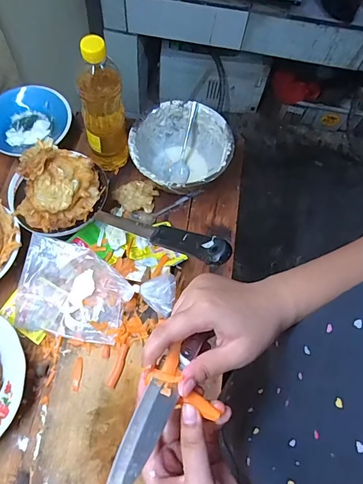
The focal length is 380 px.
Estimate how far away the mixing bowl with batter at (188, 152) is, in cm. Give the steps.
Edge pixels: (128, 146), (234, 146)
True size ≈ 18.9 cm
Size in pixels = 234 - 128 = 106 px
Distance from the camera = focal length × true size / size in pixels = 380 × 18.9 / 106 = 67.8 cm
